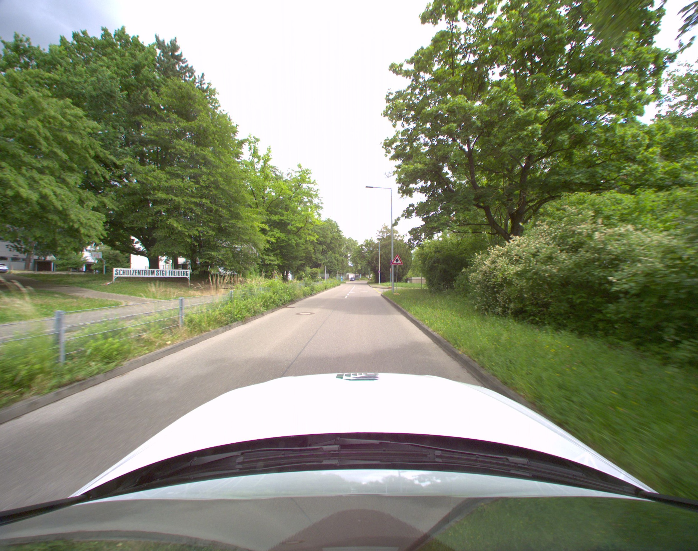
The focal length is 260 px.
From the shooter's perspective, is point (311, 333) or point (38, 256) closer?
point (311, 333)

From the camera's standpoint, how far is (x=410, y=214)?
12.6 meters

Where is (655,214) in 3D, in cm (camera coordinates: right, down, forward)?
(736, -144, 636)

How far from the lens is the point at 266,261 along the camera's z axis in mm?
32023

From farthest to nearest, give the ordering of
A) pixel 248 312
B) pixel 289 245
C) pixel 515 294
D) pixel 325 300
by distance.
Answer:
pixel 289 245
pixel 325 300
pixel 248 312
pixel 515 294

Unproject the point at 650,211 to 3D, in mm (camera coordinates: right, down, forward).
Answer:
(7398, -1529, 6511)

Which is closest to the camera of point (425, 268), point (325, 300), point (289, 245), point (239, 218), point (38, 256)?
point (325, 300)

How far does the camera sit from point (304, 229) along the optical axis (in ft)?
128

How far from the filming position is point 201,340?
6164mm

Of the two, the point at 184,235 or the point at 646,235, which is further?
the point at 184,235

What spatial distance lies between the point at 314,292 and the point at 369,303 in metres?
6.76

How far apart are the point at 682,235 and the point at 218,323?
9.05m

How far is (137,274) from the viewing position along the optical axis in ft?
54.9

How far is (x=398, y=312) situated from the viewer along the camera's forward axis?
11021mm

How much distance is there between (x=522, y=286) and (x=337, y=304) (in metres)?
8.78

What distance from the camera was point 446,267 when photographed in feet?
55.4

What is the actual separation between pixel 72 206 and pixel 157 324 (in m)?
9.85

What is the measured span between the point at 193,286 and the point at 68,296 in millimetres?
6912

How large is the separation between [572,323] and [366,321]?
5.37 m

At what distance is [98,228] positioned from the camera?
1120 centimetres

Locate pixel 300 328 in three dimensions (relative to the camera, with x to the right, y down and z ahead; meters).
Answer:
(-1.58, 1.58, 7.75)

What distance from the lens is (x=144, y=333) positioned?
523 cm
